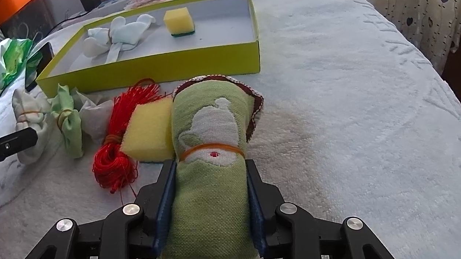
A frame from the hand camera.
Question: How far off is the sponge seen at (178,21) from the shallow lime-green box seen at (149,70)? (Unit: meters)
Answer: 0.086 meters.

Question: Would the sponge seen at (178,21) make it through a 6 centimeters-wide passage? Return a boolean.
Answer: True

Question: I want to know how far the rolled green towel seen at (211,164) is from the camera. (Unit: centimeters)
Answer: 9.9 centimeters.

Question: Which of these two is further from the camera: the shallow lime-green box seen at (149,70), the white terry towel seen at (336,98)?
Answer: The shallow lime-green box.

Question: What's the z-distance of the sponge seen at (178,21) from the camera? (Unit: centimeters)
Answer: 25.6 centimeters.

